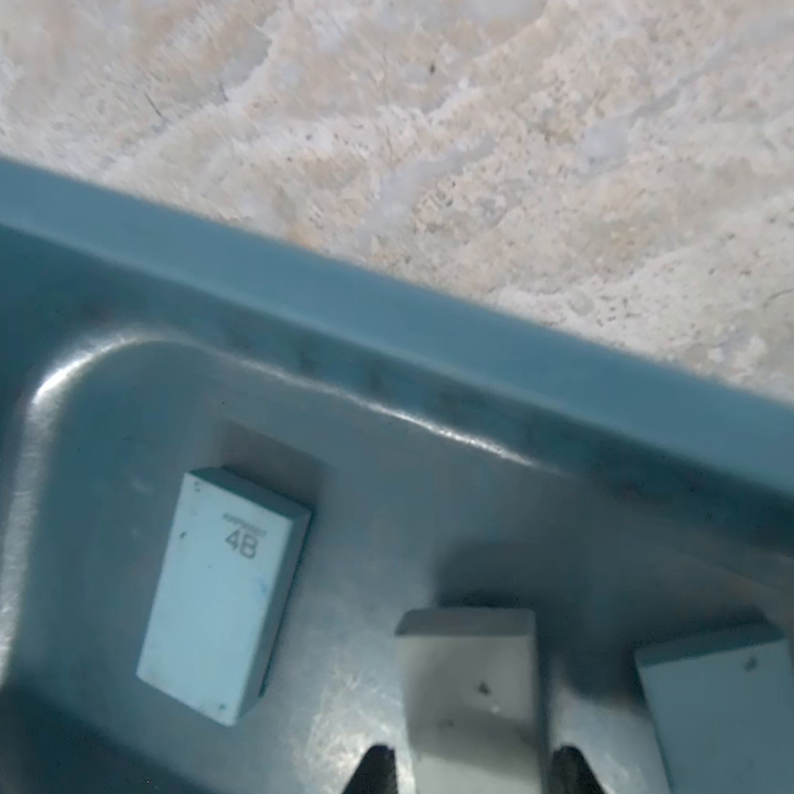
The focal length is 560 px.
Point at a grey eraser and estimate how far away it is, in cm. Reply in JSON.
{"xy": [470, 695], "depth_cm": 10.3}
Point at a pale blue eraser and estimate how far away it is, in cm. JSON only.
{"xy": [220, 595], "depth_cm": 11.0}
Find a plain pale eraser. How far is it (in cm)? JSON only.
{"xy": [744, 771], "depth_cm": 9.4}
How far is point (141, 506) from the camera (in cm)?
12.3
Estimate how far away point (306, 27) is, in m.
0.108
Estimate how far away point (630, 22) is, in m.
0.097
